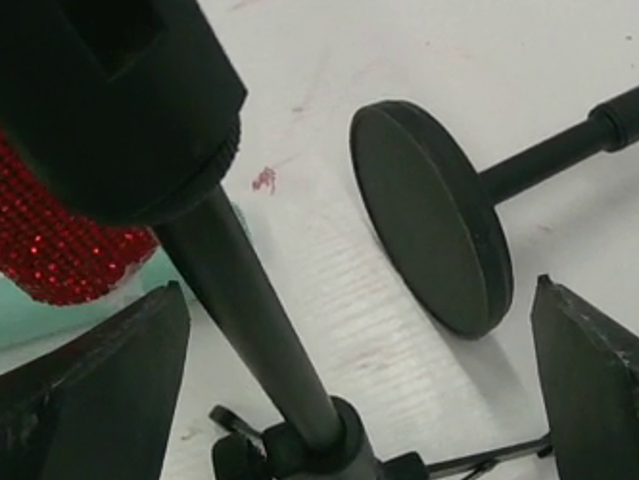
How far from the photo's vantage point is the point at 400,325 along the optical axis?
0.36 meters

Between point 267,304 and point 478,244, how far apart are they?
16.5 cm

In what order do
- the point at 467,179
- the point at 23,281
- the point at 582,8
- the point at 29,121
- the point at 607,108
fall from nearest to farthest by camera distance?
the point at 29,121
the point at 23,281
the point at 467,179
the point at 607,108
the point at 582,8

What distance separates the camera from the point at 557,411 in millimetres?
131

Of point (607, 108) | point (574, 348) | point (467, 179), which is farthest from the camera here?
point (607, 108)

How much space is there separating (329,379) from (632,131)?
7.25 inches

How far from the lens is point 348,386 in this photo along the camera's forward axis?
13.96 inches

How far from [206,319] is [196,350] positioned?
0.02 m

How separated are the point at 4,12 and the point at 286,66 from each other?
0.41 m

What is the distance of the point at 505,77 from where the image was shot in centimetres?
42.7

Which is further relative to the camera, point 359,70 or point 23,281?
point 359,70

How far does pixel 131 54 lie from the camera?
67 millimetres

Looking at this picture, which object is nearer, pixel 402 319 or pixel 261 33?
pixel 402 319

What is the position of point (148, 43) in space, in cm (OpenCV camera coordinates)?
(-1.5, -1.7, 6.7)

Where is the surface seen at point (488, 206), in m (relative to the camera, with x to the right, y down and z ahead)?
(0.063, -0.013, 0.276)

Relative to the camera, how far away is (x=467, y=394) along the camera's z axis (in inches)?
13.50

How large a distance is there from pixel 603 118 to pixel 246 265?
0.27 m

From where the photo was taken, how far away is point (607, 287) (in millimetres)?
356

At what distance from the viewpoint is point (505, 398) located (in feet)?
1.11

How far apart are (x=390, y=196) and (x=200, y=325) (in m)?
0.12

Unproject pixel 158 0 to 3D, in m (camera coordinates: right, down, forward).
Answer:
(-0.014, -0.021, 0.066)

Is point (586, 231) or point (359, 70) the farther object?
point (359, 70)

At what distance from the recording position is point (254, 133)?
43.6 cm
